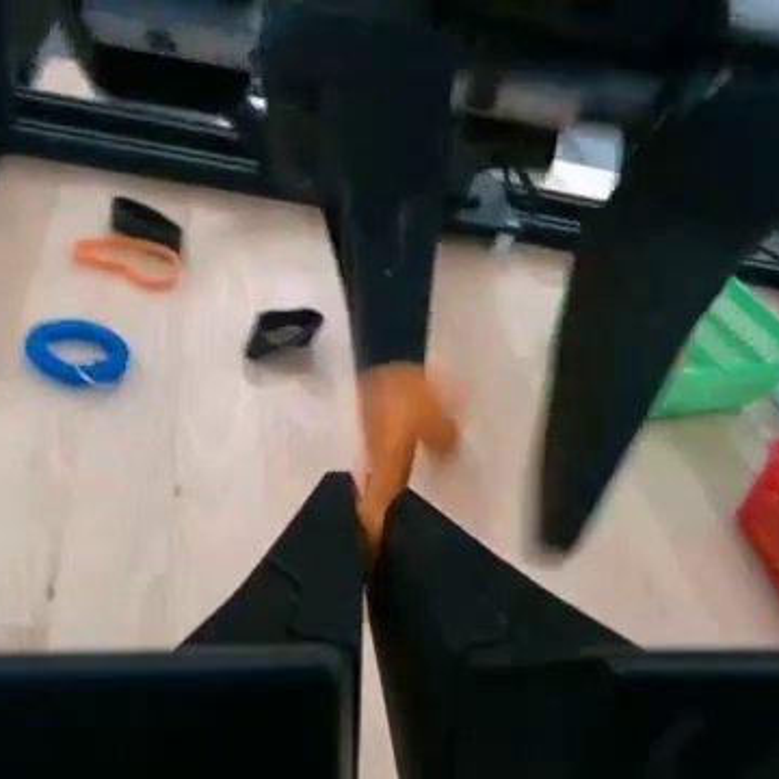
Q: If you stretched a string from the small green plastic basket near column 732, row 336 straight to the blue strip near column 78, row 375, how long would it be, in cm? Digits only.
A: 47
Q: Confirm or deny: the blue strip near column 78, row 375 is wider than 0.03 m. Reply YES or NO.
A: YES
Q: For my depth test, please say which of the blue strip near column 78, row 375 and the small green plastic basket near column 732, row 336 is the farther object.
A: small green plastic basket
